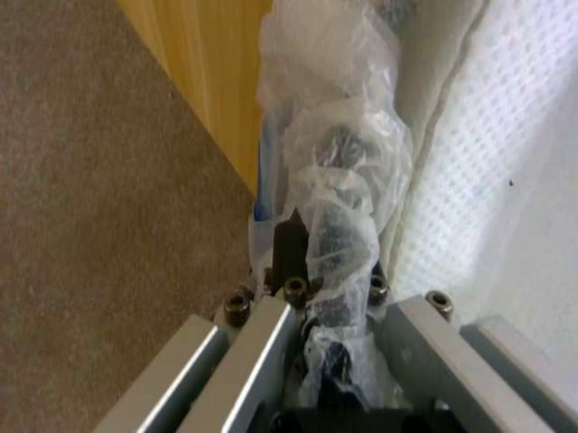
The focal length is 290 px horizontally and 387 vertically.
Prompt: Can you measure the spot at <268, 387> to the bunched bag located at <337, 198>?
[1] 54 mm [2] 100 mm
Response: [1]

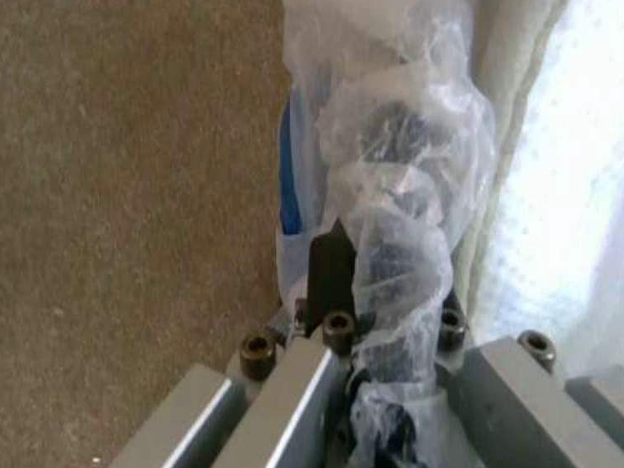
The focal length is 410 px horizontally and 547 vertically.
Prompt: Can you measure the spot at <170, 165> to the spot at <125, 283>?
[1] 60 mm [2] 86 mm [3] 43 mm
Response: [2]

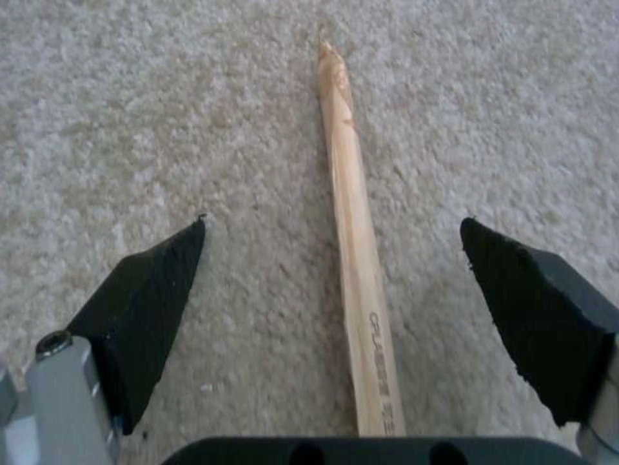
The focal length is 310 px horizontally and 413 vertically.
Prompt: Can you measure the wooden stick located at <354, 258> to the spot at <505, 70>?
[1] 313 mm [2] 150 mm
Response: [2]

